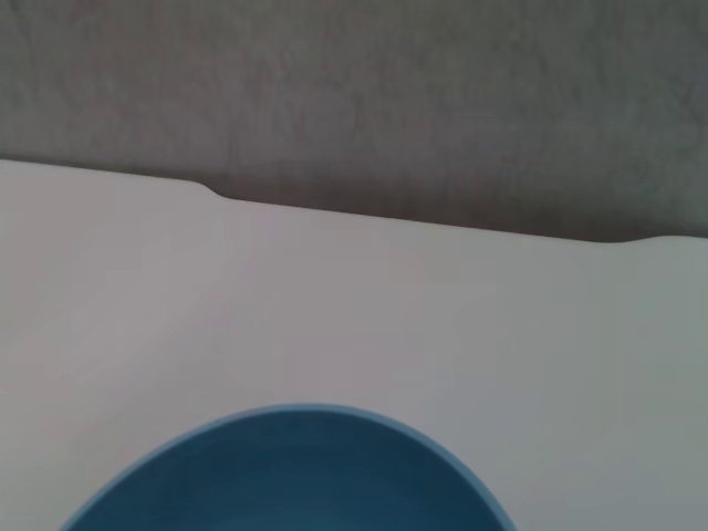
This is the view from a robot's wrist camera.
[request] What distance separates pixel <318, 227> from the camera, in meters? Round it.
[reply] 0.53 meters.
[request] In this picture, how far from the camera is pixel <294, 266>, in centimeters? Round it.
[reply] 48 centimeters.
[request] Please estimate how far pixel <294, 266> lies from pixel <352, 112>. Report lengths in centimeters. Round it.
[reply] 14 centimeters.
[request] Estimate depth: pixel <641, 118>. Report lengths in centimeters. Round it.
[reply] 45 centimeters.
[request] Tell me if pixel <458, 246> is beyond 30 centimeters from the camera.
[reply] Yes.
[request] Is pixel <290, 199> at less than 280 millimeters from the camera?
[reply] No.
